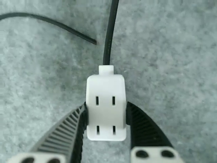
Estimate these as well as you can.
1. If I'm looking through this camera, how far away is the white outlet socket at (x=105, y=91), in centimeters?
Roughly 11.8 cm.
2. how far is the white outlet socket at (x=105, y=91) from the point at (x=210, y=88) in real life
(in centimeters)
Roughly 9.3 cm.
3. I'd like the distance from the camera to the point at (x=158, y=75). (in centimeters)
Roughly 14.3 cm.
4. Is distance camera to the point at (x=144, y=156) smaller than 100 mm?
Yes.
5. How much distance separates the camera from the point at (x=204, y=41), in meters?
Roughly 0.129 m.
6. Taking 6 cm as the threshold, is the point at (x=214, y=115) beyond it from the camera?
Yes.
